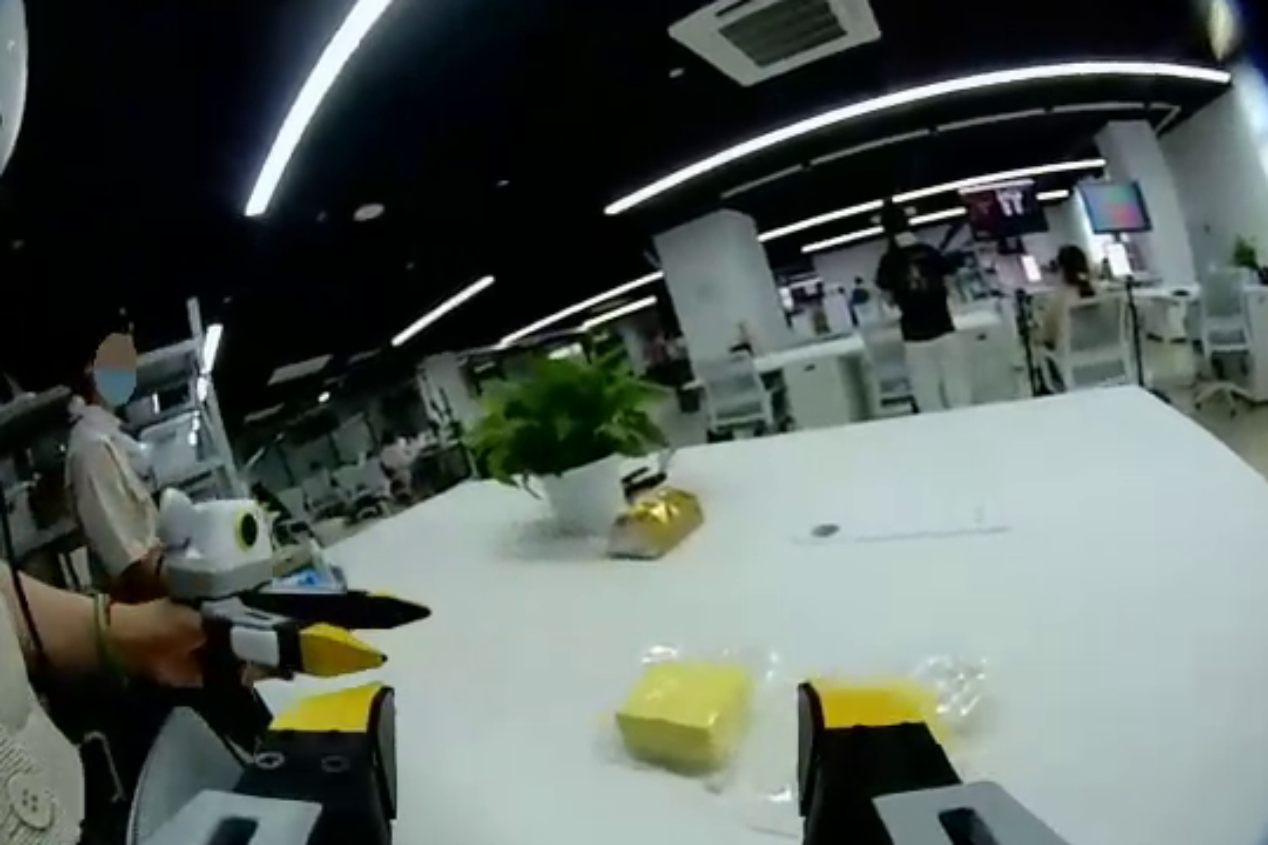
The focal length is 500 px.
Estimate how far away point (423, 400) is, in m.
5.310
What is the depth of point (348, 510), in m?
5.017
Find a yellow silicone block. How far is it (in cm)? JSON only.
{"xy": [682, 717], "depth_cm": 31.4}
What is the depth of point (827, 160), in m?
4.057
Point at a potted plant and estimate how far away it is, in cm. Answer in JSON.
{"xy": [557, 428], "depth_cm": 81.2}
